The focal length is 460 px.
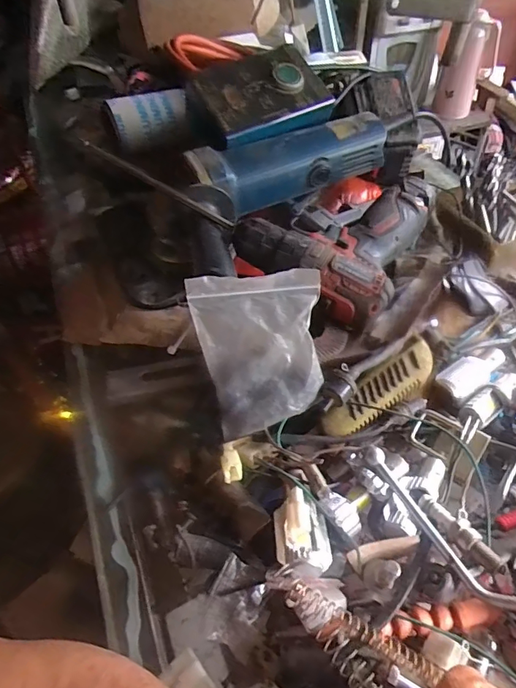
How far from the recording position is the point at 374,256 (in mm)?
424

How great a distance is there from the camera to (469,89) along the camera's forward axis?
1.722 metres

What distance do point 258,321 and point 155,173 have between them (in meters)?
0.379

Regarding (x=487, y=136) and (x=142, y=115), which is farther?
(x=487, y=136)

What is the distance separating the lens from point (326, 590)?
0.928ft

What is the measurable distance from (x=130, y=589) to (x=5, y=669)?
0.273ft

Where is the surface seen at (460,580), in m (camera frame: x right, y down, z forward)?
(0.124, 0.145, 0.283)

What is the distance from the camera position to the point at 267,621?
0.289 m

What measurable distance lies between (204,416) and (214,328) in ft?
0.255

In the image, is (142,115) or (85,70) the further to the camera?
(85,70)

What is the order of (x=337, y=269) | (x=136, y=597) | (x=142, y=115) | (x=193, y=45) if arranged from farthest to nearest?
(x=193, y=45), (x=142, y=115), (x=337, y=269), (x=136, y=597)

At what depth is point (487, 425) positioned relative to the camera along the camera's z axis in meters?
0.361

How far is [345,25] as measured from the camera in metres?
1.587

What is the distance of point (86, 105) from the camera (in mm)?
905

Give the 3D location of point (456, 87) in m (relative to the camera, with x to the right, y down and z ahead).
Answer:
(0.745, -0.964, 1.733)

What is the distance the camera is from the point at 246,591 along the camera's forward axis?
29.2 cm

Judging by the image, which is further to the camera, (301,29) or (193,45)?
(301,29)

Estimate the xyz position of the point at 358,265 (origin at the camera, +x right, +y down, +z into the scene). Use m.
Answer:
(0.084, -0.066, 0.389)

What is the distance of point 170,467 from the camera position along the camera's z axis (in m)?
0.356

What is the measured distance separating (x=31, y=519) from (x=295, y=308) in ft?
4.058

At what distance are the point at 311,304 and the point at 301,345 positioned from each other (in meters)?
0.031

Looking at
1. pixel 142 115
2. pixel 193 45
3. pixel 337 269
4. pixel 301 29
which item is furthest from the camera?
pixel 301 29

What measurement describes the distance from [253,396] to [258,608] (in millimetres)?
137
